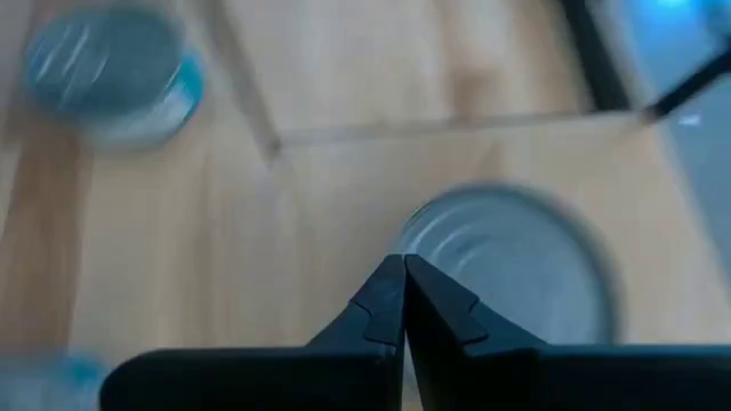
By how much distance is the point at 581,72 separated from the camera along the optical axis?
0.252 metres

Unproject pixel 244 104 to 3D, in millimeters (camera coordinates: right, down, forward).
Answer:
(-81, -65, 236)

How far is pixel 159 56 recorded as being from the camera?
0.680ft

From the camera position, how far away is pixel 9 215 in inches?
8.17

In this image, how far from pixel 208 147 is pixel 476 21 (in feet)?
0.669

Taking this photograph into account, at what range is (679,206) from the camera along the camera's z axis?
177 mm

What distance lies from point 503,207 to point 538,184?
0.151ft

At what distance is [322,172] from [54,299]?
0.158m

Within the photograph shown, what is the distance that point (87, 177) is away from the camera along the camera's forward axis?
0.216 m

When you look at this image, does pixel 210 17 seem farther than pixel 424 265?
Yes

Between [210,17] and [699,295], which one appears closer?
[699,295]

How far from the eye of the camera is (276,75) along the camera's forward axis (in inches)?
9.58

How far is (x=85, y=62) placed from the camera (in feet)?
0.673

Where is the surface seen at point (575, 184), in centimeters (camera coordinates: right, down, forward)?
(9.8, -1.1, 17.8)

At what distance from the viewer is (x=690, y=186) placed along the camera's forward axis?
0.202 meters

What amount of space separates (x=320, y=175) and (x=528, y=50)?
0.558 ft

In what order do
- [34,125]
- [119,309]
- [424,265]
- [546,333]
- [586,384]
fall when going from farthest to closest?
[34,125]
[119,309]
[546,333]
[424,265]
[586,384]
